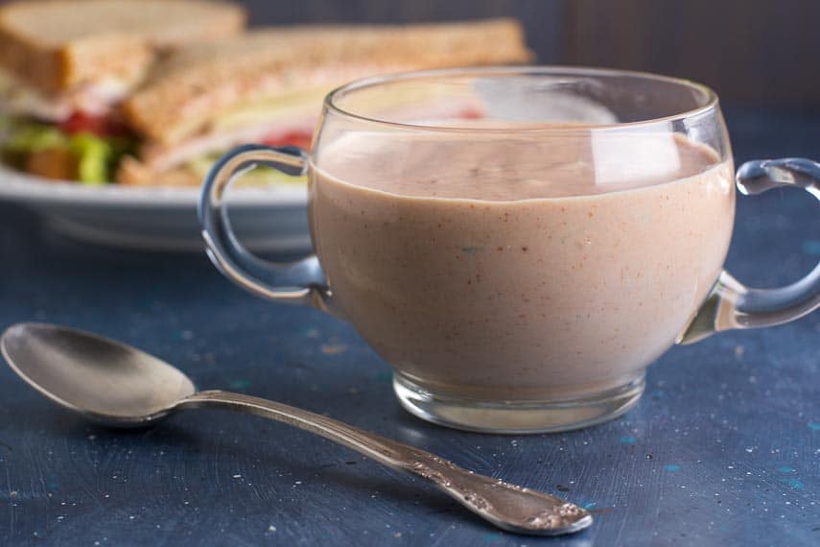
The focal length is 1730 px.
1. What's the biggest dimension of the glass rim near column 517, row 71?
1: 0.055m 2: 0.094m
2
2. How long would a straight line from the spoon handle near column 420, row 465 to the sliced tomato near column 92, row 125 be?
1: 0.031m 2: 0.142m 3: 0.307m 4: 0.066m
3
3. I need the length of the glass cup base near column 518, row 410.
1: 0.053m 2: 0.094m
1
4. Estimate the camera's range to the sandwich half near column 283, row 85.
1: 0.951m 2: 0.614m
2
